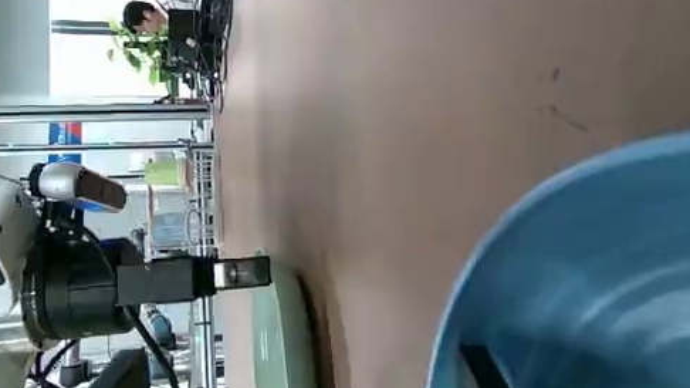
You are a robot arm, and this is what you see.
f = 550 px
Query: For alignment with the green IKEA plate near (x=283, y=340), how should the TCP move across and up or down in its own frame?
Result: Left 1.3 inches; down 4.0 inches
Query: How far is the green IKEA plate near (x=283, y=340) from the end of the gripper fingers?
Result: 9.9 inches
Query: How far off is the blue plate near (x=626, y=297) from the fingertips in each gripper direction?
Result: Right 2.8 inches; up 1.2 inches; back 1.4 inches
